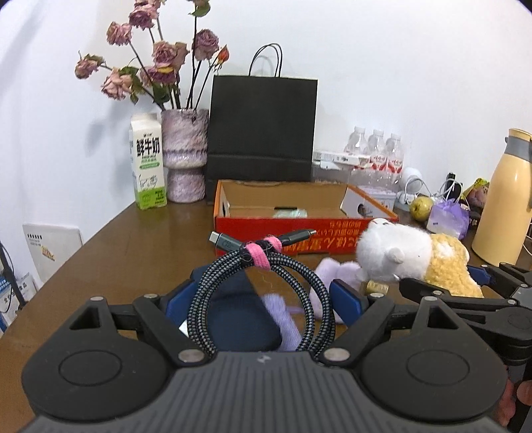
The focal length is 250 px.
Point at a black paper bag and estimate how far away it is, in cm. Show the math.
Position in the image: (263, 133)
Opposite edges: (207, 135), (313, 142)
Size in the image = sqrt((313 - 207)^2 + (142 - 135)^2) = 106 px
Real size ≈ 25.3 cm
Depth = focal length * real size / size in the image = 250 * 25.3 / 106 = 59.7 cm
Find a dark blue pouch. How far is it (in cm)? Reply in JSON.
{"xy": [239, 316], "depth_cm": 23.6}
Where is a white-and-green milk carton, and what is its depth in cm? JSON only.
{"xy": [148, 163], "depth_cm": 53.3}
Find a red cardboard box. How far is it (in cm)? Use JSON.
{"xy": [332, 226], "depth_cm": 39.0}
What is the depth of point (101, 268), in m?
0.330
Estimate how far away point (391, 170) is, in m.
0.653
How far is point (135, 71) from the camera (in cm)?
46.7
